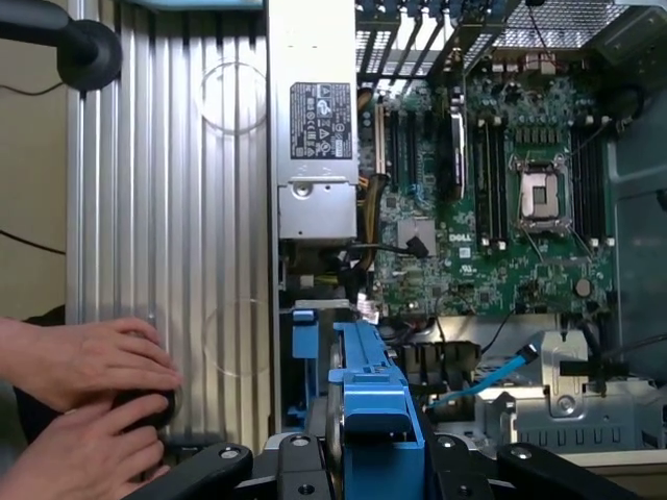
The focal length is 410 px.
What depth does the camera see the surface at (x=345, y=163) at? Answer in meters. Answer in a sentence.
Relative to the camera, the surface at (x=345, y=163) sits at a depth of 0.335 m.
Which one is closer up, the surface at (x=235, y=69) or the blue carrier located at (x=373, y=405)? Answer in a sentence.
In this photo, of the surface at (x=235, y=69) and the blue carrier located at (x=373, y=405), the one closer to the camera is the blue carrier located at (x=373, y=405).
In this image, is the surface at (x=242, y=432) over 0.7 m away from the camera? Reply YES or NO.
NO
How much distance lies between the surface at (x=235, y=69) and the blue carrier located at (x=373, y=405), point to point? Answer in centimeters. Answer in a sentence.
The vector from the surface at (x=235, y=69) to the blue carrier located at (x=373, y=405) has a length of 50.0 cm.
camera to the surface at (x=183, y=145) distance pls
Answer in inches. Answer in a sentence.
Looking through the camera, the surface at (x=183, y=145) is about 19.6 in away.
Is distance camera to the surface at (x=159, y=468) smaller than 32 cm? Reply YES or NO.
NO
